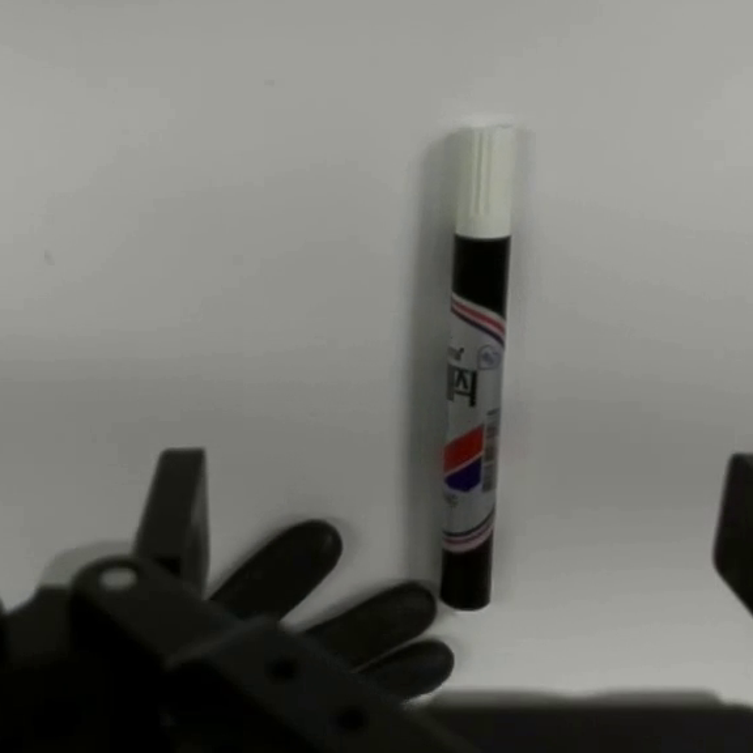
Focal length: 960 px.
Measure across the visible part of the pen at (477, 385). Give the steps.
Real size ≈ 14.4 cm
Opposite edges: (471, 608), (485, 126)
Apparent size = √((485 - 471)² + (608 - 126)²) = 482 px
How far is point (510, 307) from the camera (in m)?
0.275
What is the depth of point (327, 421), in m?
0.290
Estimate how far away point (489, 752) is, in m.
0.088
